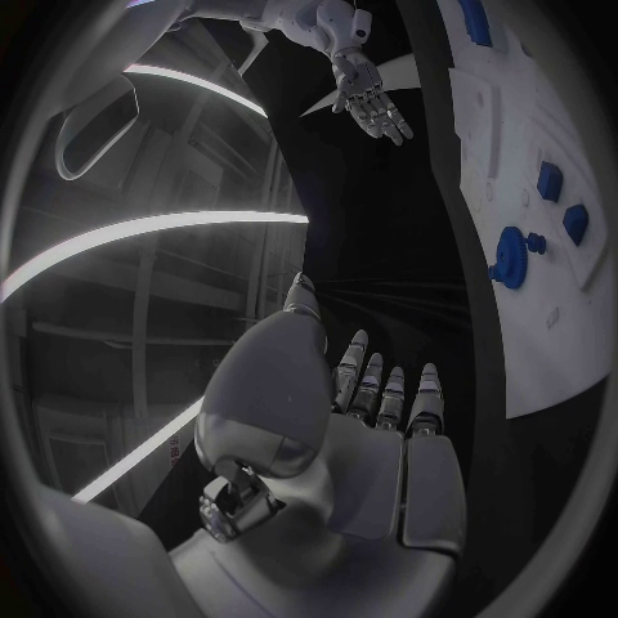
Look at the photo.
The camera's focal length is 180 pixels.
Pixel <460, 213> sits 0.269 m from the camera.
